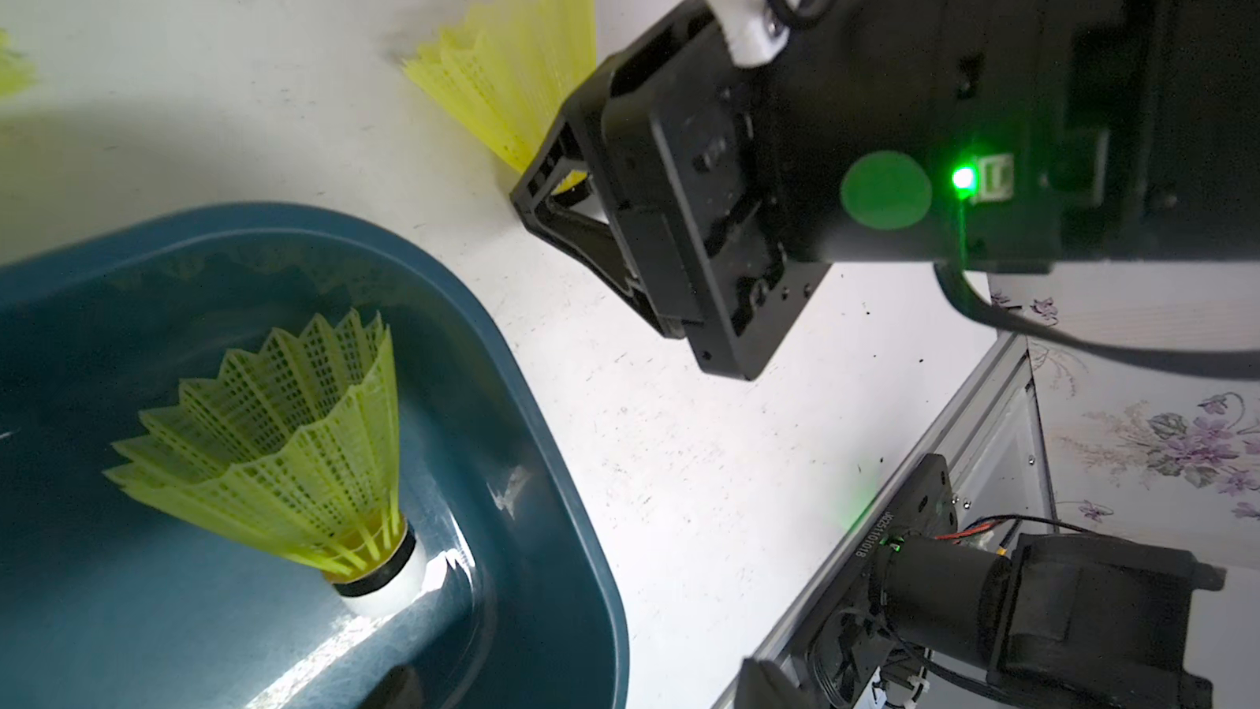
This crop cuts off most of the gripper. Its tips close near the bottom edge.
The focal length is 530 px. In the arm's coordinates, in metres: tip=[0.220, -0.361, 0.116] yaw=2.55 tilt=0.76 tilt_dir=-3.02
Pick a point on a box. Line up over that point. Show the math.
Box: at (68, 600)
Spot straight below the gripper: (433, 567)
Error right in the picture ≈ -0.084 m
Error up in the picture ≈ 0.003 m
Picture right, in the arm's axes = (cos(yaw), sin(yaw)) = (cos(2.55), sin(2.55)) = (-0.830, 0.558)
Picture up, in the arm's axes = (-sin(yaw), cos(yaw)) = (-0.558, -0.830)
Move = error right × picture right + error up × picture up = -0.084 × (-0.830, 0.558) + 0.003 × (-0.558, -0.830) = (0.068, -0.049) m
Target = tip + move = (0.220, -0.361) + (0.068, -0.049) = (0.288, -0.410) m
Length of the move = √(0.068² + (-0.049)²) = 0.084 m
Lined up to begin with (within 0.02 m)? 0.084 ≥ 0.02, so no
